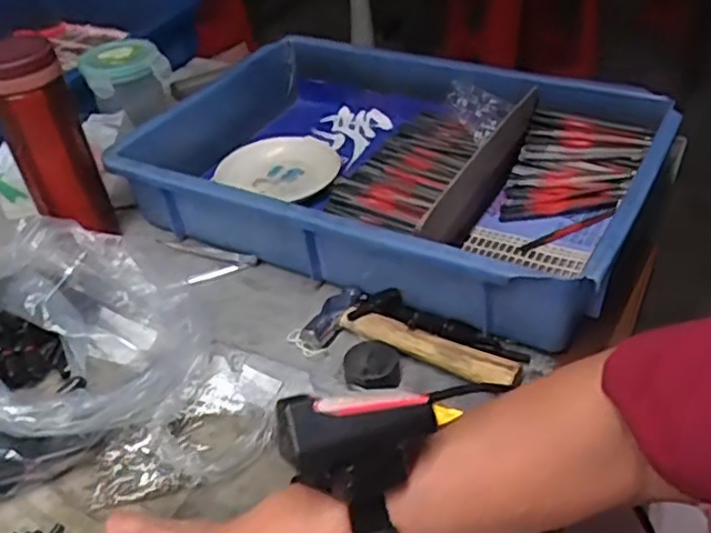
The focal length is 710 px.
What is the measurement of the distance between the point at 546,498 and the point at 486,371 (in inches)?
5.55

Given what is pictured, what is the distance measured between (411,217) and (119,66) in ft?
1.147

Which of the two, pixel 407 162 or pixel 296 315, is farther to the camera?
pixel 407 162

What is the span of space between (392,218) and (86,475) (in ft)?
1.017

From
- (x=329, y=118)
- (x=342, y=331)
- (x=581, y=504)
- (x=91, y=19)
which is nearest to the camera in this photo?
(x=581, y=504)

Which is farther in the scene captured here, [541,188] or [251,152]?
[251,152]

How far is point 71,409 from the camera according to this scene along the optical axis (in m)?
0.439

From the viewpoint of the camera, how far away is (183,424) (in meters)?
0.484

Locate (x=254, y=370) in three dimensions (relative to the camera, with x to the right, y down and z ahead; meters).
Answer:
(-0.072, 0.075, 0.514)

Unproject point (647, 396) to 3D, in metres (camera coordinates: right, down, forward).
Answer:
(0.127, 0.057, 0.308)

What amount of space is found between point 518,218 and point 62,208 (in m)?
0.395

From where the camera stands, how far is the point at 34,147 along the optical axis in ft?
1.902

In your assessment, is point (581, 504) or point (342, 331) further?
point (342, 331)

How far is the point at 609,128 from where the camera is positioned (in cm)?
65.0

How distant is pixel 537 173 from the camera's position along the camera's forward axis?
661 millimetres

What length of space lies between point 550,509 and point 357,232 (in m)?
0.237

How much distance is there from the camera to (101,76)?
27.86 inches

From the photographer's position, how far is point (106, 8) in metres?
1.074

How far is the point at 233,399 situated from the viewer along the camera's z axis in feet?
1.600

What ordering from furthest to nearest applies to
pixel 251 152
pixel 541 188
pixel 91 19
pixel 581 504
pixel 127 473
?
pixel 91 19 → pixel 251 152 → pixel 541 188 → pixel 127 473 → pixel 581 504

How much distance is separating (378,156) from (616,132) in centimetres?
22.0

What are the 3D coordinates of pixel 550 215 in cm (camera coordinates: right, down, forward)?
(17.2, -4.4, 62.3)

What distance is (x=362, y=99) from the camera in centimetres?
79.9
